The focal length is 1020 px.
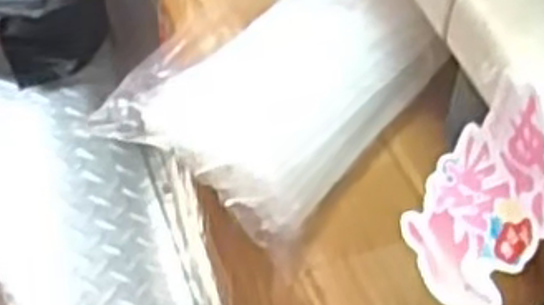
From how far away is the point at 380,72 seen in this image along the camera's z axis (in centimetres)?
49.8

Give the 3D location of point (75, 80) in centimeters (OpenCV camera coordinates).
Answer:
(-28.4, -10.4, 146.5)

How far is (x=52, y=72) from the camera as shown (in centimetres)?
147.1

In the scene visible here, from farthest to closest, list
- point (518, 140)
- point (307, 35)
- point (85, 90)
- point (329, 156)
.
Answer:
point (85, 90) → point (307, 35) → point (329, 156) → point (518, 140)

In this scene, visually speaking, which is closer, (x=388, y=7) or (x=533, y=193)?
(x=533, y=193)

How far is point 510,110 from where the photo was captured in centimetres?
33.5

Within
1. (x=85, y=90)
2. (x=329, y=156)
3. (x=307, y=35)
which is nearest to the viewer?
(x=329, y=156)

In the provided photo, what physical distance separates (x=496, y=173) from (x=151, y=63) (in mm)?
204

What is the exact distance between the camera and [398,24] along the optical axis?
0.52 meters

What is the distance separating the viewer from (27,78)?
146.3cm

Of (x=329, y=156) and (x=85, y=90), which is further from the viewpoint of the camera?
(x=85, y=90)

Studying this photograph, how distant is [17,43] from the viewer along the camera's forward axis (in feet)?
4.83

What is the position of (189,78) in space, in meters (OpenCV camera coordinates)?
(-0.041, -0.037, 0.508)

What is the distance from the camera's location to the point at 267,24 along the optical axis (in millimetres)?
529

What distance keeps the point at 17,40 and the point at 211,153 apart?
41.97 inches

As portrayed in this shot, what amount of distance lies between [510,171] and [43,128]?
118.6 cm

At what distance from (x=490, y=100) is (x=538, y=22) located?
1.17 inches

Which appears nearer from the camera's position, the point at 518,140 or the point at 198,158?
the point at 518,140

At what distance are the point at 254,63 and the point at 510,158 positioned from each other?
197 mm

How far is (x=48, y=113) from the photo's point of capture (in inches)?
56.50

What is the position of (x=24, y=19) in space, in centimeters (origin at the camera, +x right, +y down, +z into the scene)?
(-35.5, -19.1, 145.3)

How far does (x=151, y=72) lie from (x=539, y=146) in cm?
22.8

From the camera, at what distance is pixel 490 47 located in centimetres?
34.1
